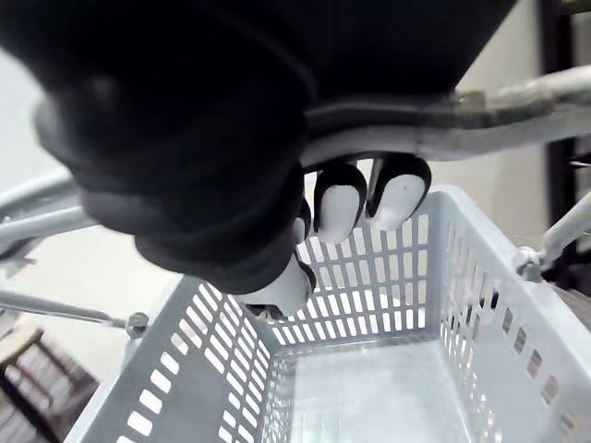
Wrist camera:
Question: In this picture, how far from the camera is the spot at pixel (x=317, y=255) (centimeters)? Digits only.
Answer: 34.0

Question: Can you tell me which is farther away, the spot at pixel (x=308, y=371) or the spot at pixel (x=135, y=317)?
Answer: spot at pixel (x=308, y=371)

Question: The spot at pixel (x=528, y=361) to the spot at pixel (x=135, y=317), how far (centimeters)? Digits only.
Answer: 29.4

